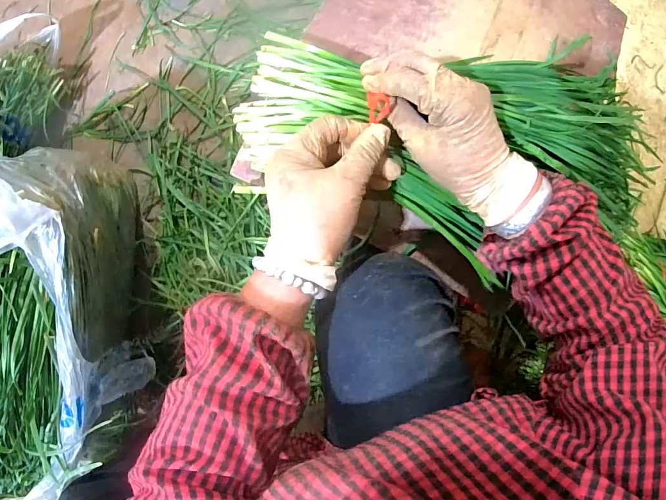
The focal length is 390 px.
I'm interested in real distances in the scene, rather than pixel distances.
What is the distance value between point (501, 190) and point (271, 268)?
0.569 ft

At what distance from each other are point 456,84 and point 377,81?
6.0 centimetres

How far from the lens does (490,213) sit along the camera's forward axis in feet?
0.897

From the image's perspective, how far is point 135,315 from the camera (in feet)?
2.342

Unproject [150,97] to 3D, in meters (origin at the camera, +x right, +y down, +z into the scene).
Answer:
(-0.348, -0.316, 0.678)

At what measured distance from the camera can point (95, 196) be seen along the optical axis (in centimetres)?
55.1

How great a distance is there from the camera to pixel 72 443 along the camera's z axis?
357 millimetres

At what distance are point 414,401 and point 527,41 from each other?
0.386 meters

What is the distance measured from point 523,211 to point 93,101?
816mm

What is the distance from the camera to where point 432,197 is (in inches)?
12.98

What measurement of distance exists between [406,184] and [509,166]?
0.301ft

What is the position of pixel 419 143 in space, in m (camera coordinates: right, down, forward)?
(0.063, -0.077, 0.271)

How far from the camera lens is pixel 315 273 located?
0.263 meters

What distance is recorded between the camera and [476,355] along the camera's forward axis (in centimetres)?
71.2

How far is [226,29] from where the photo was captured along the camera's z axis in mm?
656

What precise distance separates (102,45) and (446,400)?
0.897m

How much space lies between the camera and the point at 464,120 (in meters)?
0.243

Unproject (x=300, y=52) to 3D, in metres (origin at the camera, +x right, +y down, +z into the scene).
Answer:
(-0.024, -0.171, 0.307)
